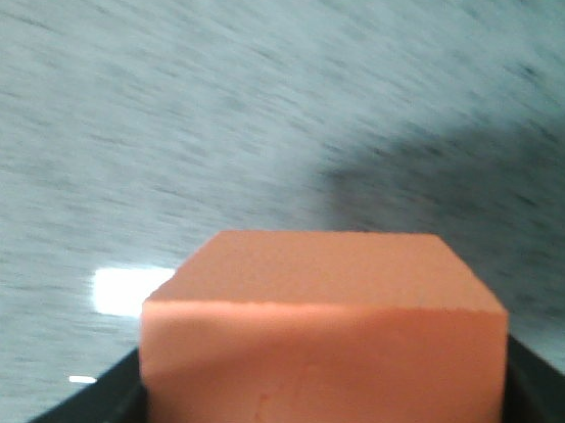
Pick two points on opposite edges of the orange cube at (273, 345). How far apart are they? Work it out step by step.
True span ≈ 5.6 cm
Opposite edges: (139, 345), (506, 345)
Span in pixels = 506 - 139 = 367 px
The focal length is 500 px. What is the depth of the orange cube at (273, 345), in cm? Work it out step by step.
Depth = focal length · true span / span in pixels = 500 · 5.6 / 367 = 7.6 cm
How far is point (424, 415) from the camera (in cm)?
7.0
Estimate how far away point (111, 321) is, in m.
0.194
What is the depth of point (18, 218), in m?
0.196
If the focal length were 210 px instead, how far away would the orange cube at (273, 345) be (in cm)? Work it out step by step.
Depth = focal length · true span / span in pixels = 210 · 5.6 / 367 = 3.2 cm
